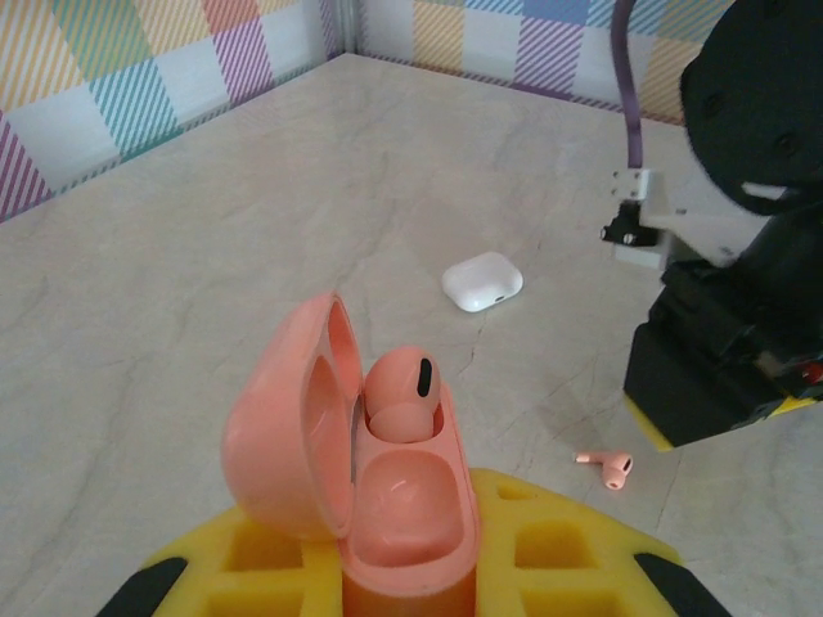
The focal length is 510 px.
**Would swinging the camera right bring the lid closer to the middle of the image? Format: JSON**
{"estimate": "no"}

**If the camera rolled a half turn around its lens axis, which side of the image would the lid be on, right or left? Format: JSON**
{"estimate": "right"}

